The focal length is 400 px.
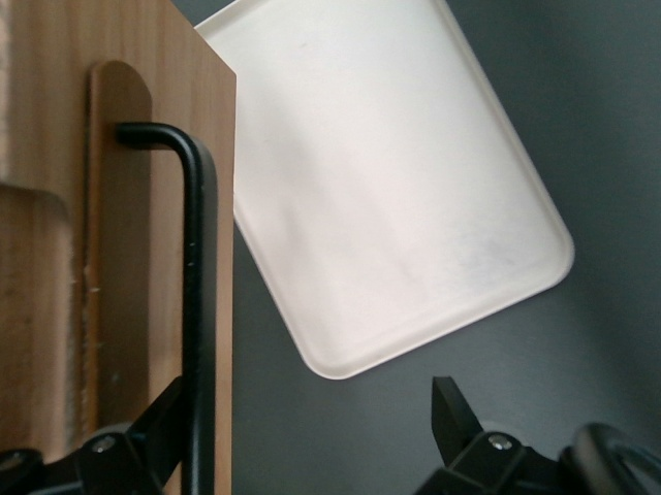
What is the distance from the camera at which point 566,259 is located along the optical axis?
1.203 feet

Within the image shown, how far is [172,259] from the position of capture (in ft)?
0.577

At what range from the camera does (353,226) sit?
0.397m

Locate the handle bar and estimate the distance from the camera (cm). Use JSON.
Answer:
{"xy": [197, 290], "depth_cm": 12.7}

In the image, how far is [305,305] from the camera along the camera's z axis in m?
0.407

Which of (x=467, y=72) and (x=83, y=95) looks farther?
(x=467, y=72)

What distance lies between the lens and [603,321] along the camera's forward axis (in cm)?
36.4

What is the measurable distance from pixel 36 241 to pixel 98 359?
0.137ft

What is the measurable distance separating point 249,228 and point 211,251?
0.285m

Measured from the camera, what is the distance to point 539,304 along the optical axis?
14.65 inches

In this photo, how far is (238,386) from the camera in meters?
0.423

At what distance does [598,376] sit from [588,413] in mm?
35

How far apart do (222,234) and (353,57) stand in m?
0.264

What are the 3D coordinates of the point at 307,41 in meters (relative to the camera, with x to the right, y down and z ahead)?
(-0.028, -0.208, 0.398)

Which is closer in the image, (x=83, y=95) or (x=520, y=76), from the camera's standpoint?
(x=83, y=95)

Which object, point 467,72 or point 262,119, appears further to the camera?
point 262,119

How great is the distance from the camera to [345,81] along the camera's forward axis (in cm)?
39.3

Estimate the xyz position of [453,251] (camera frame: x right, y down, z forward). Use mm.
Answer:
(114, 3, 382)
